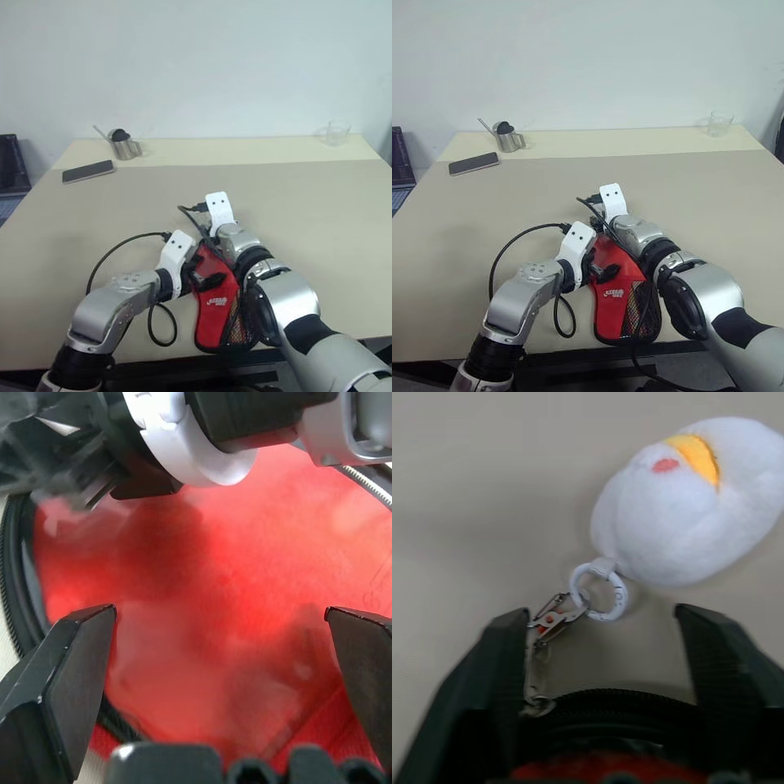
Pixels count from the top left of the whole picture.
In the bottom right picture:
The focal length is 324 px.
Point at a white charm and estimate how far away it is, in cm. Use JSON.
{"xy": [693, 502], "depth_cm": 8.7}
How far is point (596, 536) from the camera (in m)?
0.113
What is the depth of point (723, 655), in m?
0.071
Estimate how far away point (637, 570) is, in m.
0.101
